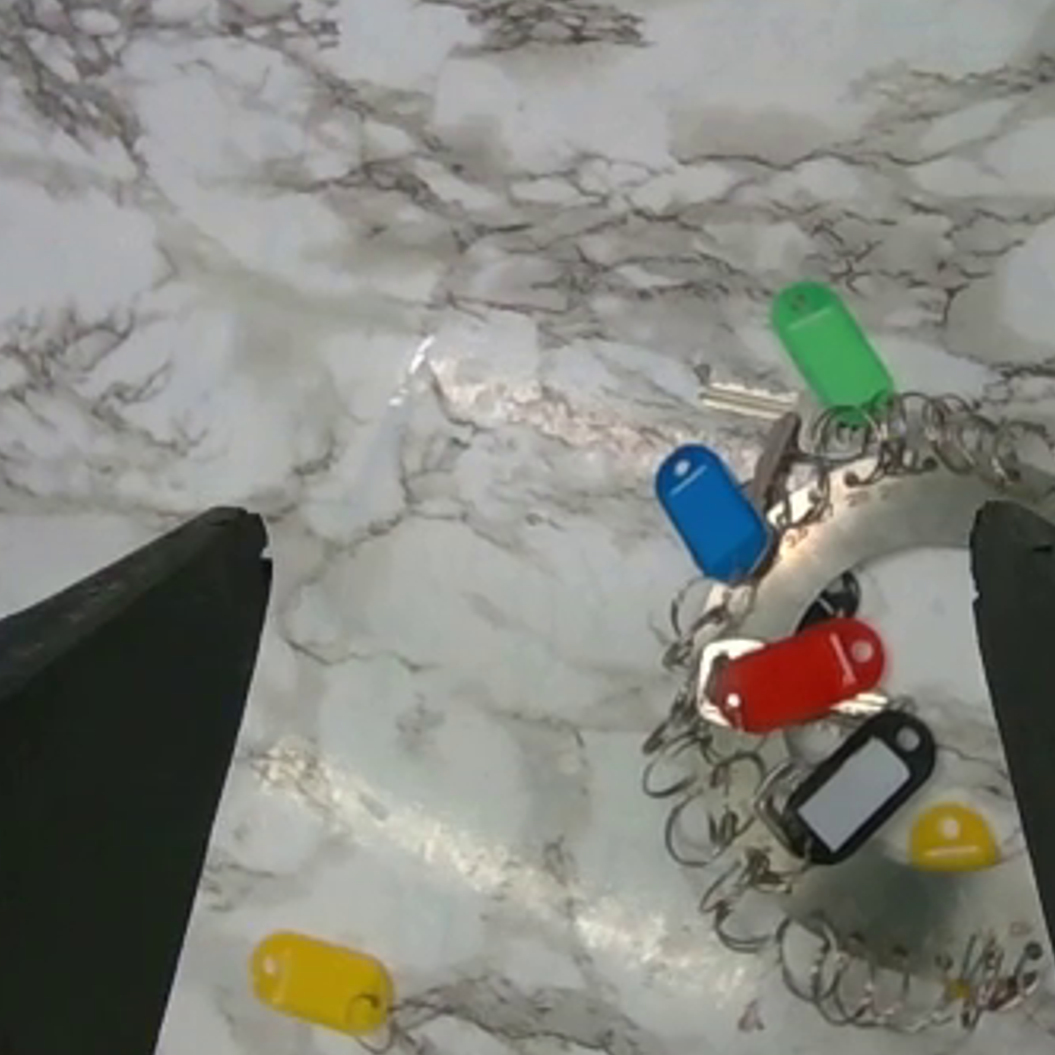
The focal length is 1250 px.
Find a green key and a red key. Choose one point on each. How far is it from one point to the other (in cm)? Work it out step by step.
Green key: pixel (818, 331), depth ~ 37.5 cm
Red key: pixel (796, 679), depth ~ 34.5 cm
Gap across the image ~ 9.8 cm
Depth gap = 37.5 - 34.5 = 3.0 cm
Total distance = sqrt(gap across the image**2 + depth gap**2) = sqrt(9.8**2 + 3.0**2) = 10.2 cm
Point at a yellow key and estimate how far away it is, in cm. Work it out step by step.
Pixel: (324, 983)
Opposite edges: (309, 1022), (332, 946)
Span in the image = sqrt((332 - 309)**2 + (1022 - 946)**2) = 79 px
Actual span ~ 2.3 cm
Depth = focal length * actual span / span in the image = 1250 * 2.3 / 79 = 36.4 cm
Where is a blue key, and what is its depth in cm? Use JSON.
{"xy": [711, 514], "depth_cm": 36.2}
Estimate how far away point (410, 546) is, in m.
0.402
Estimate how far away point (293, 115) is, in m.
0.459
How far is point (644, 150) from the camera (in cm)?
41.2
